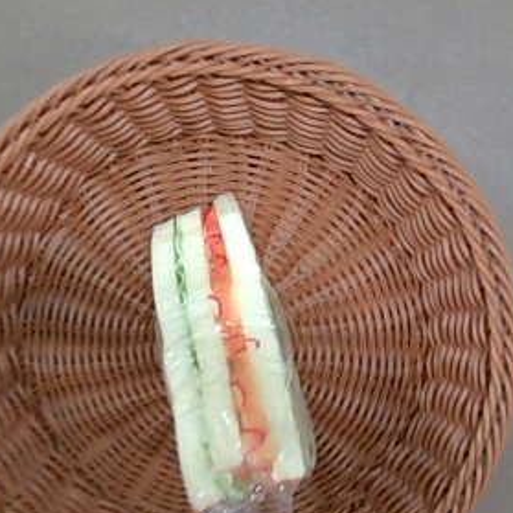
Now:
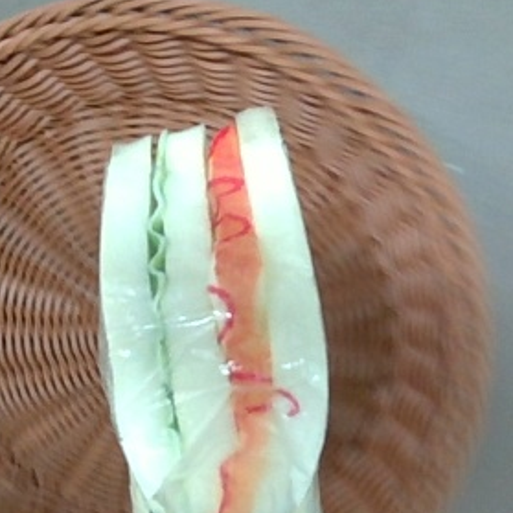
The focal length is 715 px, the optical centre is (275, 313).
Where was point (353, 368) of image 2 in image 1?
[393, 368]
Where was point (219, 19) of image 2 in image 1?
[280, 64]
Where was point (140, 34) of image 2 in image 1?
[209, 78]
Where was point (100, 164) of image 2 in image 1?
[162, 194]
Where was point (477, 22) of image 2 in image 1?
[487, 62]
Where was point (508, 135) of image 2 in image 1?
out of view
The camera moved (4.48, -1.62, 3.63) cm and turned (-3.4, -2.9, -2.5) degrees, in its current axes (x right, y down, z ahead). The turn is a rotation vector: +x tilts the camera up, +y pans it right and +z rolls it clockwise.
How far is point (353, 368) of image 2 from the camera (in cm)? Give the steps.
Same point in image 1: (393, 368)
Lens distortion: small
Without the rotation = (393, 368) rotated by (3.4, 2.9, 2.5) degrees = (428, 332)
Parallax in x = 428 - 353 = 75 px
Pixels from centre = 428 - 275 = 153 px
Depth = (focal length × move right - pixels from centre × move ahead) / parallax = (715 × 4.48 - 153 × 3.63) / 75 = (3203.2 - 555.39) / 75 = 2647.81 / 75 = 35.3 cm
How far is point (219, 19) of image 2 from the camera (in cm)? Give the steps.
Same point in image 1: (280, 64)
Lens distortion: small
Without the rotation = (280, 64) rotated by (3.4, 2.9, 2.5) degrees = (329, 16)
Parallax in x = 329 - 219 = 110 px
Pixels from centre = 329 - 275 = 54 px
Depth = (focal length × move right - pixels from centre × move ahead) / parallax = (715 × 4.48 - 54 × 3.63) / 110 = (3203.2 - 196.02) / 110 = 3007.18 / 110 = 27.3 cm
